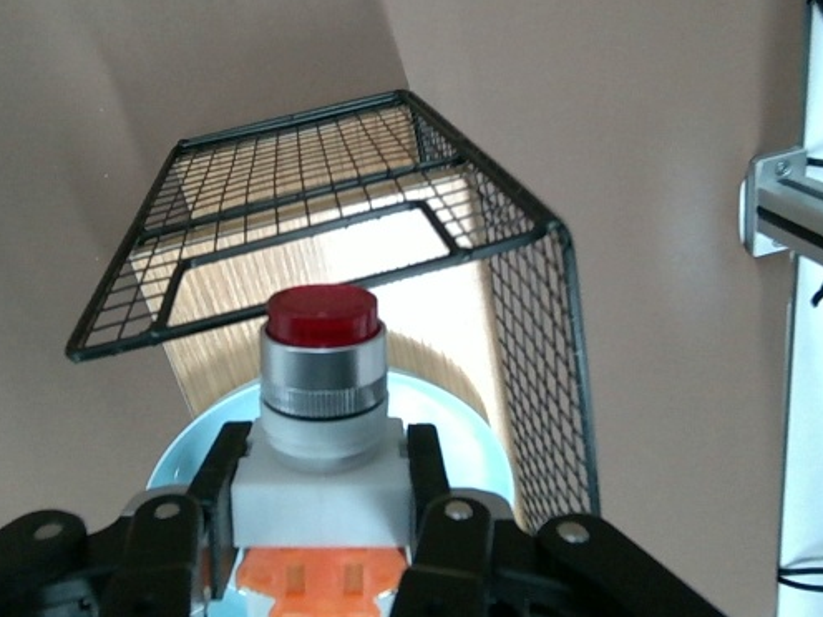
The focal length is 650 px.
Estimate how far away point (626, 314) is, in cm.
51.1
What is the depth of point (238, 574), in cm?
13.2
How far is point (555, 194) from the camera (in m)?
0.46
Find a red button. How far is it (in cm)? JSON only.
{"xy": [309, 315], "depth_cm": 13.3}
